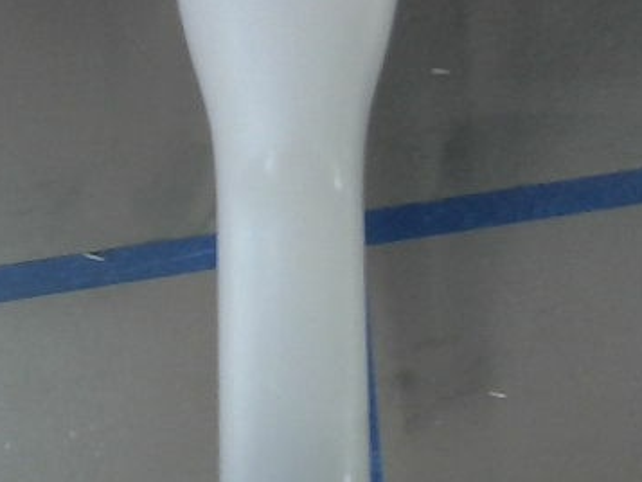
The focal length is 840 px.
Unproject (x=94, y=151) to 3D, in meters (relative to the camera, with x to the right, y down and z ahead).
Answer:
(-0.058, -0.023, 0.213)

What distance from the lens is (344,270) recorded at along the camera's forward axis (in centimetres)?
12.3

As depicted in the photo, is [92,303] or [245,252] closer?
[245,252]

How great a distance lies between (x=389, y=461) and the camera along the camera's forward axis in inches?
9.86

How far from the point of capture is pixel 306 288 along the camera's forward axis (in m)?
0.121

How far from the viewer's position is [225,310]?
124 mm

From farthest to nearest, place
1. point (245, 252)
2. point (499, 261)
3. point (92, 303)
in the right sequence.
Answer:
point (499, 261)
point (92, 303)
point (245, 252)

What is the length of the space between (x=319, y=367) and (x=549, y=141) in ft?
0.457

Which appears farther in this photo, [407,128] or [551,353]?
[551,353]

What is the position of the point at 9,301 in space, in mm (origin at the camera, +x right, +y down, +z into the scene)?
(-83, 16, 217)

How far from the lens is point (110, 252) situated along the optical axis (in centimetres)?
21.9

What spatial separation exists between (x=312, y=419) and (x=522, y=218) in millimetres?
137

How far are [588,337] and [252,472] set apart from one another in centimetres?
16.1

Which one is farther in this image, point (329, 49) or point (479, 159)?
point (479, 159)

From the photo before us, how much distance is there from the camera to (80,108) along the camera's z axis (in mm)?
210

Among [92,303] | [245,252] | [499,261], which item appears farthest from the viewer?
[499,261]

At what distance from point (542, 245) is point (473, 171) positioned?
0.099ft

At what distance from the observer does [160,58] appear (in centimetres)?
21.1

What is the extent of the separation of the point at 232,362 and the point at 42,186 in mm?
113

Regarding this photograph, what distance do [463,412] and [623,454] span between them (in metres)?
0.055

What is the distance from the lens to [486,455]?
256mm

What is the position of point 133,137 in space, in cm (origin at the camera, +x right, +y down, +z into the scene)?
(-4.8, -2.7, 21.4)

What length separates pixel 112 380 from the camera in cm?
22.7
